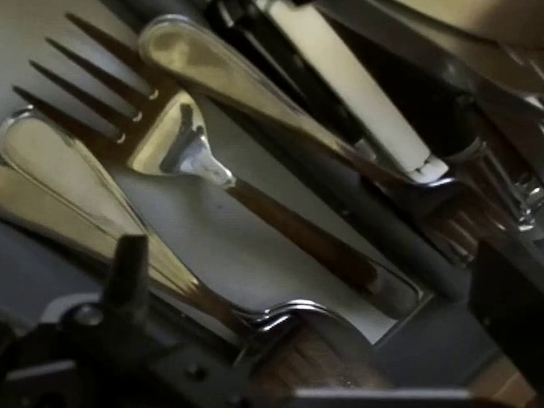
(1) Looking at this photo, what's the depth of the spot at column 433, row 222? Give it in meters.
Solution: around 0.282 m
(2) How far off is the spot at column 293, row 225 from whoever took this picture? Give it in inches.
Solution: around 10.5 in
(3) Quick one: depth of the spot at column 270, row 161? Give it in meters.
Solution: around 0.264 m
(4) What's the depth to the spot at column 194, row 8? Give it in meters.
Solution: around 0.217 m
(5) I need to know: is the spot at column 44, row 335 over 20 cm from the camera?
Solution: no
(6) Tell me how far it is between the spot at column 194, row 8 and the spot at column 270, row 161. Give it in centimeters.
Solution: around 7.6 cm
